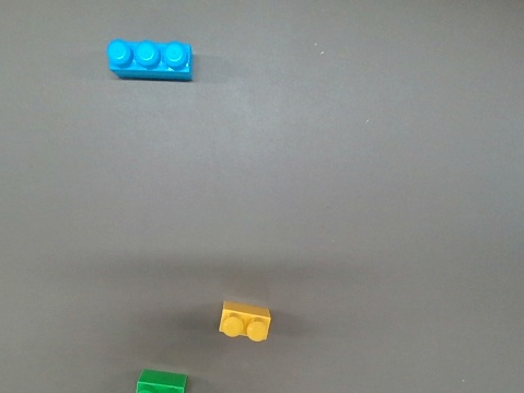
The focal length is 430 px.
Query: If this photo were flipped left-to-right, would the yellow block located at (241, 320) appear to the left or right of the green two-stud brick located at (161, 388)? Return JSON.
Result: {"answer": "left"}
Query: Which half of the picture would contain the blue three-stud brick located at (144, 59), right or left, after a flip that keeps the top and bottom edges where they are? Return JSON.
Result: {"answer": "right"}
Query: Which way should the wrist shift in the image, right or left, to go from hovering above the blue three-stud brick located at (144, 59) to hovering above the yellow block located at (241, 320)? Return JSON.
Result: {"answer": "right"}
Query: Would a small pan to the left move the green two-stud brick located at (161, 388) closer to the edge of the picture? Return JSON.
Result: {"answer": "no"}
